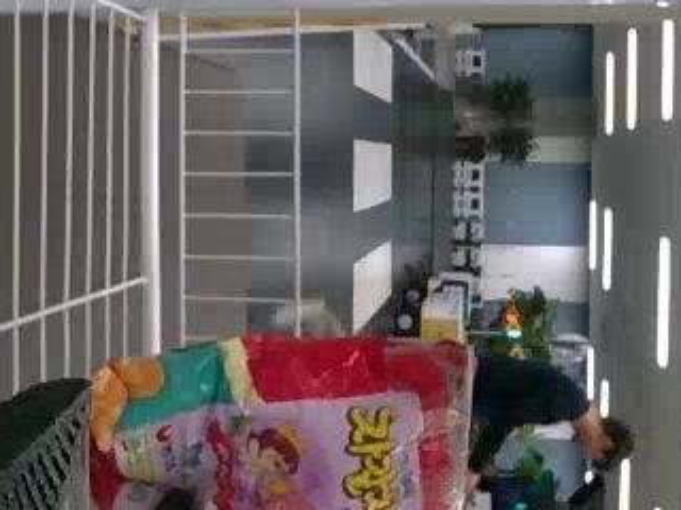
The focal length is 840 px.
Q1. The spot at column 22, row 453: more than 8 centimetres from the lens or not? (Y/N)
A1. Y

Q2. What is the distance between the camera and the spot at column 167, row 385 in cm?
A2. 46.5 centimetres

Q3. i need the depth for the spot at column 313, row 449
[cm]
A3. 46.2 centimetres

Q4. I'd like the distance from the camera to the spot at column 339, row 451. [cm]
A4. 46.2 centimetres

Q5. How far is the spot at column 188, row 415 from me, looking through this camera in cm?
A5. 46.5 centimetres

Q6. How much distance lies between the spot at column 339, row 451 and the spot at column 188, row 415, point to point in cm?
A6. 8.3 centimetres

